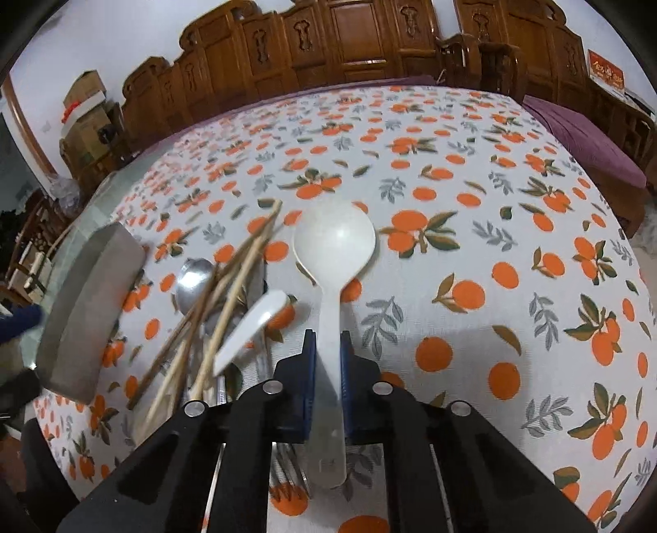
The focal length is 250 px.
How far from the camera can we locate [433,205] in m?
0.186

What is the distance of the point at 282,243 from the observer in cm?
19.9

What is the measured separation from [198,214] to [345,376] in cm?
26.0

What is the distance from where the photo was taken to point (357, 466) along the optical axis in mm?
100

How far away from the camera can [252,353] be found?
0.490 ft

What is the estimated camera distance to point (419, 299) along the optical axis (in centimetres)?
14.5

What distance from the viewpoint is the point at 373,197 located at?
0.206 metres

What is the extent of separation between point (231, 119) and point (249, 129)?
17.7 centimetres

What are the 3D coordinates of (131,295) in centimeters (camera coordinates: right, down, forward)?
(-21.3, 2.1, 21.5)

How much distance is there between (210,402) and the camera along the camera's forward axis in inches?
5.04

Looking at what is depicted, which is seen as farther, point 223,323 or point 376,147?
point 376,147

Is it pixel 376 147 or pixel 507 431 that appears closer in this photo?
pixel 507 431

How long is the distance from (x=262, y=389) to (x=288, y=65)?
1305 millimetres

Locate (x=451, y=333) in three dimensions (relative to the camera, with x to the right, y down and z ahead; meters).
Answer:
(0.070, 0.032, 0.128)

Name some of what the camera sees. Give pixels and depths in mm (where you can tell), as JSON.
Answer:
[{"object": "small white spoon", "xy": [255, 324], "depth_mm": 132}, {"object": "empty metal tray", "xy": [90, 304]}, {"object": "large white spoon", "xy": [335, 242], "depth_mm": 179}]

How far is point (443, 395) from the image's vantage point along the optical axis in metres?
0.111

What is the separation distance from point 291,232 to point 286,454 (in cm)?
16.1

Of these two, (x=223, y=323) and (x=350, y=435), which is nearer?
(x=350, y=435)
